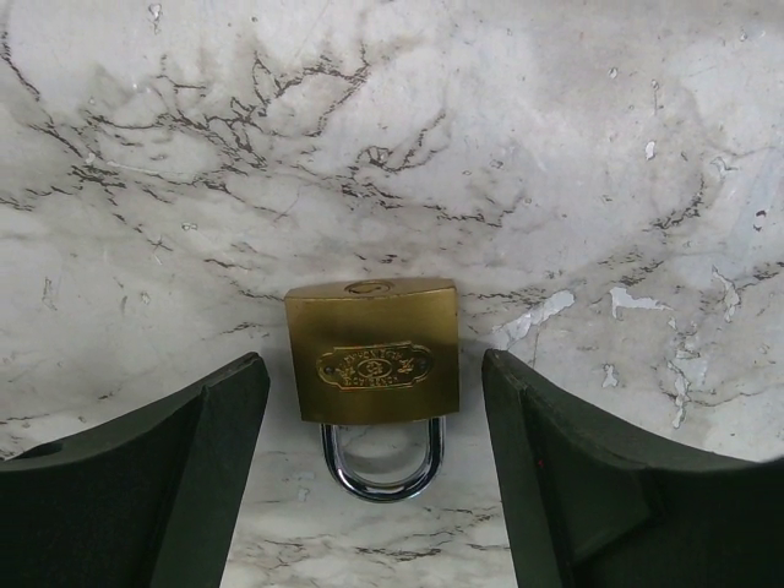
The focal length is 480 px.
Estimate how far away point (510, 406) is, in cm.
11.3
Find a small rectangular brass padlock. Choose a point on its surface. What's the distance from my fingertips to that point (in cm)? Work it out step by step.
Where the fingertips would meet: pixel (373, 360), depth ≈ 14.9 cm
Small rectangular brass padlock: pixel (374, 342), depth ≈ 13.4 cm
Ahead = object depth - fingertip depth = 13.4 - 14.9 = -1.5 cm
Right of the fingertips ≈ 0.1 cm
Down from the fingertips ≈ -0.7 cm
Total distance = sqrt(ahead^2 + right^2 + down^2) = sqrt((-1.5)^2 + 0.1^2 + (-0.7)^2) = 1.7 cm
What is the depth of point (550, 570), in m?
0.09
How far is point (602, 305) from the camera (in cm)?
14.8
